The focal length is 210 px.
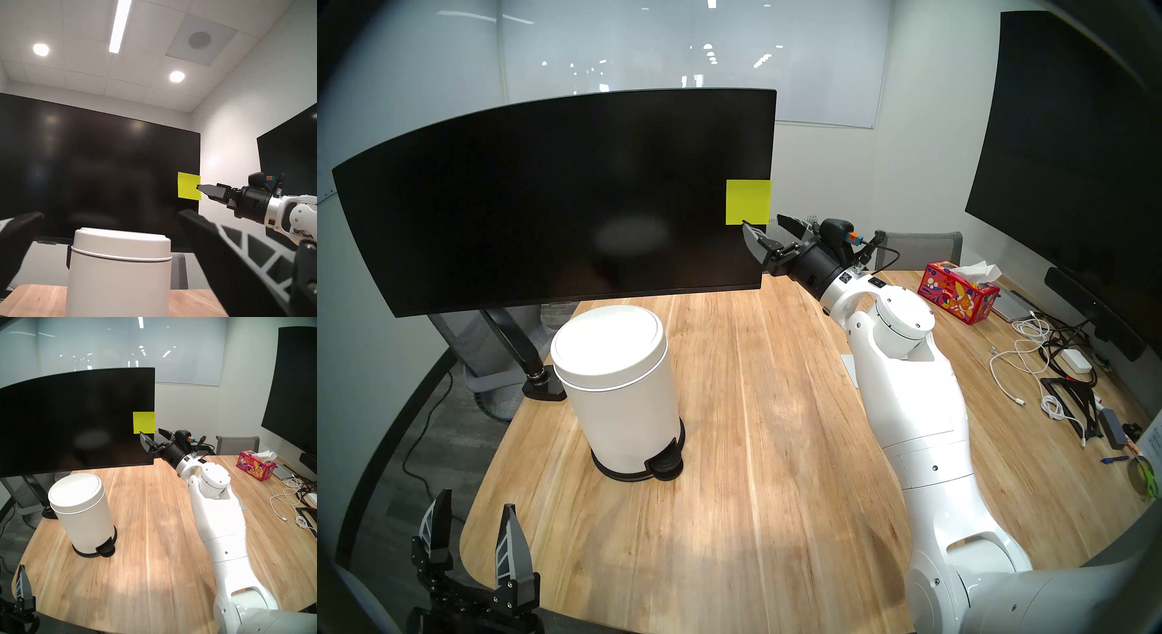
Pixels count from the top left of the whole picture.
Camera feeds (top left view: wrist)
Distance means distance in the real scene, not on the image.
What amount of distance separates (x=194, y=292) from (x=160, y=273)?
89.2 centimetres

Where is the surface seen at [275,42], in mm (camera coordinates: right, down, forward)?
(1182, -1121, 2023)

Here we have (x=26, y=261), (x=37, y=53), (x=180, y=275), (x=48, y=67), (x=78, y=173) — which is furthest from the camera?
(x=48, y=67)

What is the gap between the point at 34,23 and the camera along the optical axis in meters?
1.98

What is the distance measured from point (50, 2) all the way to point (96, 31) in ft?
1.90

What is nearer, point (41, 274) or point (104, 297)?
point (104, 297)

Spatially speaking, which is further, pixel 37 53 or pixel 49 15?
pixel 37 53

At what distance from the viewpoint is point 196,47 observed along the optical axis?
243.1 cm

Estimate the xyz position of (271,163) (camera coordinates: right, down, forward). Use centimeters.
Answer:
(92.3, 4.1, 178.4)

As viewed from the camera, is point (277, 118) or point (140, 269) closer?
point (140, 269)

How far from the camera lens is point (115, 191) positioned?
539 millimetres

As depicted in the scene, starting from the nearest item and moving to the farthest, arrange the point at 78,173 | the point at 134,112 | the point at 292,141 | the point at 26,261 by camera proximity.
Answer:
the point at 78,173 < the point at 292,141 < the point at 26,261 < the point at 134,112

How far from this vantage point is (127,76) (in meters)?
2.90

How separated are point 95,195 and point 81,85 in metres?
2.99

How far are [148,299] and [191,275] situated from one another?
2.94 metres

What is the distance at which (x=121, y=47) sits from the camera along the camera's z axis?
94.94 inches

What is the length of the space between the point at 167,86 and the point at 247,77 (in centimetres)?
109.8

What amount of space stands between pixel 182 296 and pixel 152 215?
61.5cm

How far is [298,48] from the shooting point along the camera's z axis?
68.01 inches

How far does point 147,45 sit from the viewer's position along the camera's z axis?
7.868ft

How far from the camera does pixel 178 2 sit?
189.4cm

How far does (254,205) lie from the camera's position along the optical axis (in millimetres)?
491

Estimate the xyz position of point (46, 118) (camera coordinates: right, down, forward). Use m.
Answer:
(-0.285, -0.106, 0.498)
